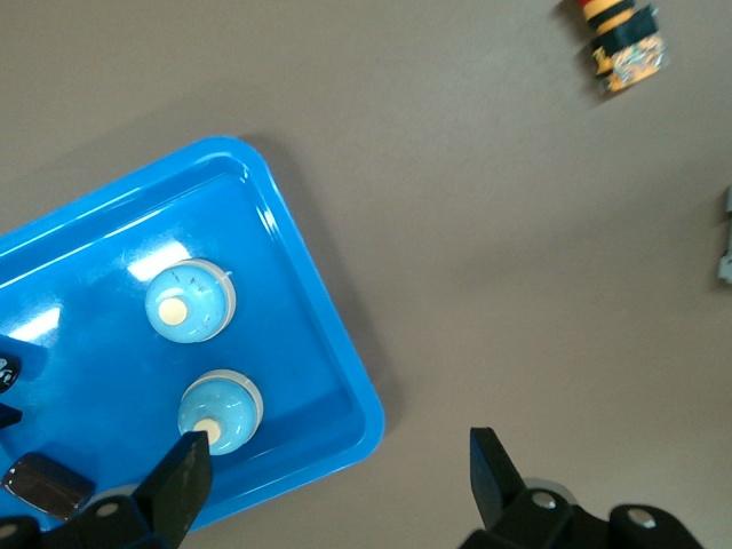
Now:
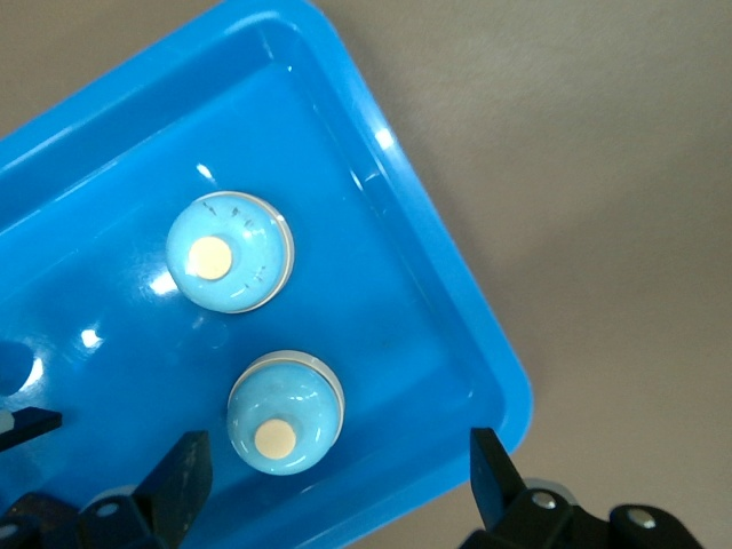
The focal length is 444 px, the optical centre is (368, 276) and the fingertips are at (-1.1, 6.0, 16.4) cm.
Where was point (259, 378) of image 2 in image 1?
[203, 388]
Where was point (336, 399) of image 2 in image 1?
[255, 407]
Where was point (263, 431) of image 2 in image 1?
[200, 425]
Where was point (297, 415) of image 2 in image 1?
[224, 417]
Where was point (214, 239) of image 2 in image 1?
[175, 300]
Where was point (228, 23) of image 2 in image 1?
[196, 157]
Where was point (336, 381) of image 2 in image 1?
[258, 393]
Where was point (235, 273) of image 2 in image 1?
[188, 322]
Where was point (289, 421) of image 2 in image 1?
[218, 420]
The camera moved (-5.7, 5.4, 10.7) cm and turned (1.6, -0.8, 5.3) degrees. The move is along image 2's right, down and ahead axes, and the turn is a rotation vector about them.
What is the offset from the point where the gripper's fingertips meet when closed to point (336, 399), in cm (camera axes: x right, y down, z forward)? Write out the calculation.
Same point in image 1: (255, 407)
Lens distortion: small
With the camera's turn undone = (255, 407) rotated by (-1.6, 0.8, -5.3) degrees = (274, 430)
Shift in x = 274 − 336 = -62 px
Pixels from centre = 274 − 368 = -94 px
Depth = (focal length × move right − pixels from centre × move ahead) / shift = (444 × (-5.7) − (-94) × 10.7) / (-62) = (-2530.8 − (-1005.8)) / (-62) = -1525 / (-62) = 24.6 cm
Right of the camera = (x − centre x) × depth / focal length = (336 − 368) × 24.6 / 444 = -1.8 cm
Down from the camera = (y − centre y) × depth / focal length = (399 − 276) × 24.6 / 444 = 6.8 cm
Offset = (right, down, depth) − fingertips = (-1.8, 6.8, 24.6) − (-1.1, 6.0, 16.4) = (-0.7, 0.8, 8.2) cm
Between the fingers? no
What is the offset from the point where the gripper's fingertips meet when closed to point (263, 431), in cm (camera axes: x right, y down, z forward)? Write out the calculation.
Same point in image 1: (200, 425)
Lens distortion: small
With the camera's turn undone = (200, 425) rotated by (-1.6, 0.8, -5.3) degrees = (220, 453)
Shift in x = 220 − 263 = -43 px
Pixels from centre = 220 − 368 = -148 px
Depth = (focal length × move right − pixels from centre × move ahead) / shift = (444 × (-5.7) − (-148) × 10.7) / (-43) = (-2530.8 − (-1583.6)) / (-43) = -947.2 / (-43) = 22.0 cm
Right of the camera = (x − centre x) × depth / focal length = (263 − 368) × 22.0 / 444 = -5.2 cm
Down from the camera = (y − centre y) × depth / focal length = (431 − 276) × 22.0 / 444 = 7.7 cm
Offset = (right, down, depth) − fingertips = (-5.2, 7.7, 22.0) − (-1.1, 6.0, 16.4) = (-4.1, 1.7, 5.6) cm
Between the fingers? no
